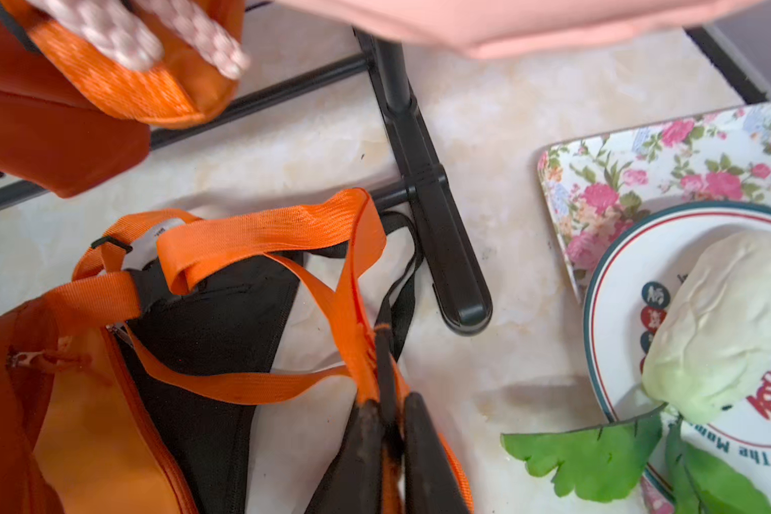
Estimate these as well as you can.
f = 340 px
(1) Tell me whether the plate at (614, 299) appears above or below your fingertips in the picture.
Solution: above
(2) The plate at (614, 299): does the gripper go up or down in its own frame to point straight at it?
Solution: down
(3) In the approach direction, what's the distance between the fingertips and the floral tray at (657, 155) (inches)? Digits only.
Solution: 9.2
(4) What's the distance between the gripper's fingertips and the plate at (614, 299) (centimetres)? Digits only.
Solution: 22.3
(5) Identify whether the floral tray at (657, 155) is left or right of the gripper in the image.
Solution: right
